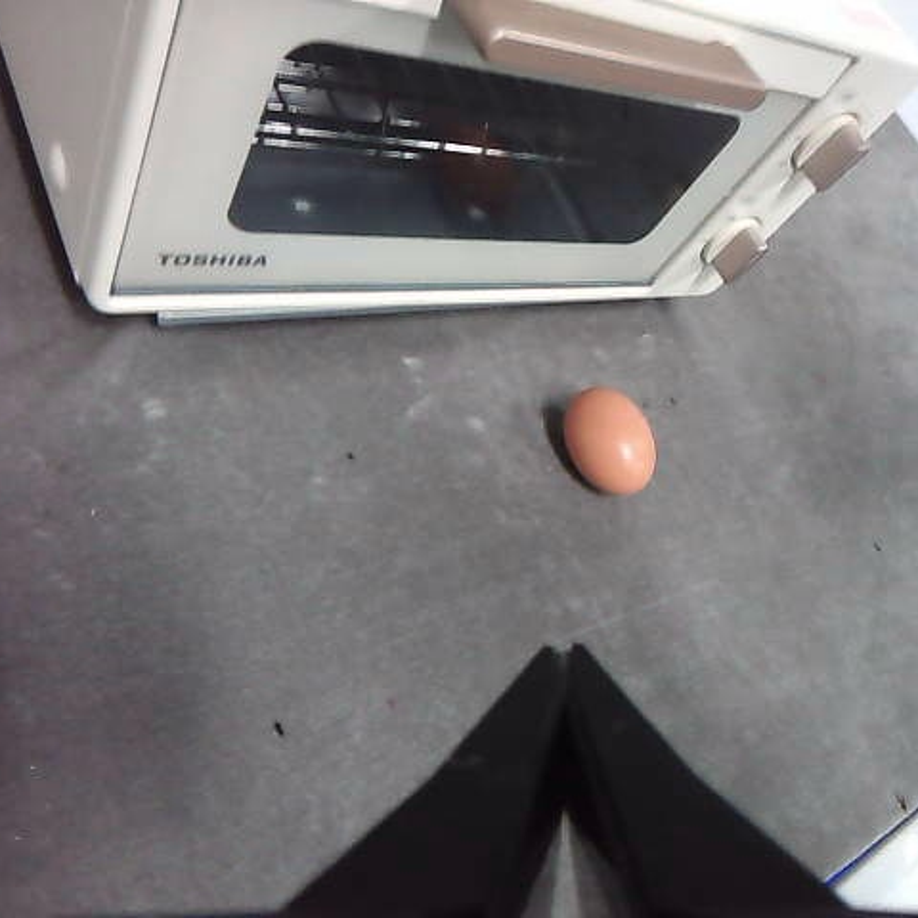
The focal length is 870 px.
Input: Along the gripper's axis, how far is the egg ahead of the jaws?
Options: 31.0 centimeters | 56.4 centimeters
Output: 31.0 centimeters
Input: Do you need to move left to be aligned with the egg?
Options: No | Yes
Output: No
